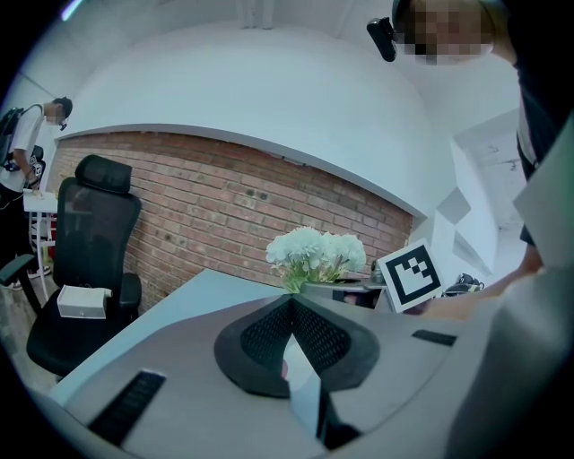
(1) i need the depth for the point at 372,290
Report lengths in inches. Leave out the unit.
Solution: 5.5
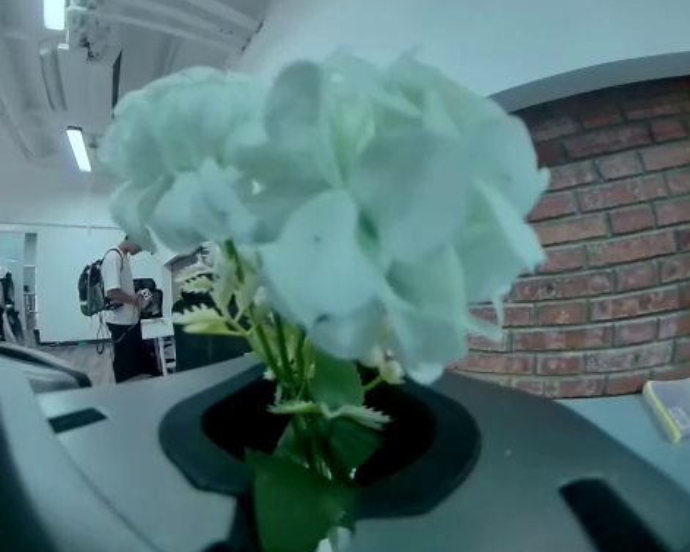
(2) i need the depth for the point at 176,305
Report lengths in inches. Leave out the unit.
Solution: 40.3
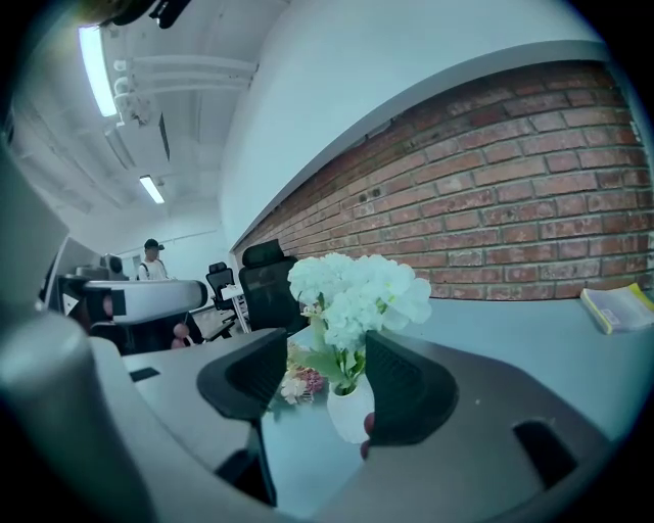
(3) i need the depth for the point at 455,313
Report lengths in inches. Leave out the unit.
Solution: 14.8
